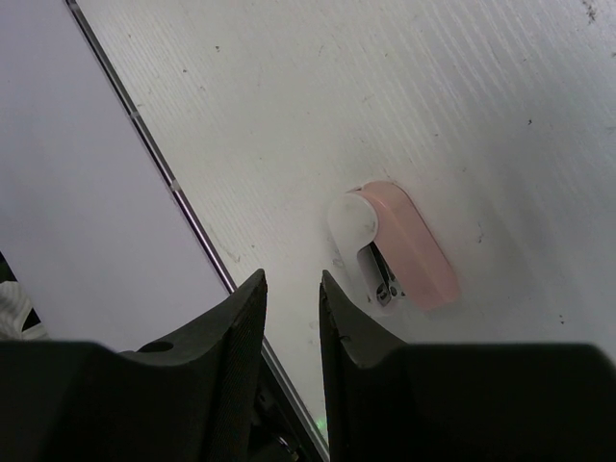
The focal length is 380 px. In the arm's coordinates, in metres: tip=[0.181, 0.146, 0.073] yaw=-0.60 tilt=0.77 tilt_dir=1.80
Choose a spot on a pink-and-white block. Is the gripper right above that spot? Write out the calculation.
Pink-and-white block: at (397, 245)
Spot straight below the gripper: (343, 245)
Gap right in the picture ≈ 0.026 m
Gap up in the picture ≈ 0.007 m
Picture right, in the arm's axes = (cos(yaw), sin(yaw)) = (cos(-0.60), sin(-0.60)) = (0.825, -0.565)
Picture up, in the arm's axes = (-sin(yaw), cos(yaw)) = (0.565, 0.825)
Move = gap right × picture right + gap up × picture up = 0.026 × (0.825, -0.565) + 0.007 × (0.565, 0.825) = (0.025, -0.009) m
New position = tip + move = (0.181, 0.146) + (0.025, -0.009) = (0.206, 0.137) m
Length of the move = √(0.025² + (-0.009)²) = 0.027 m
Lined up (within 0.02 m)? 0.027 ≥ 0.02, so no
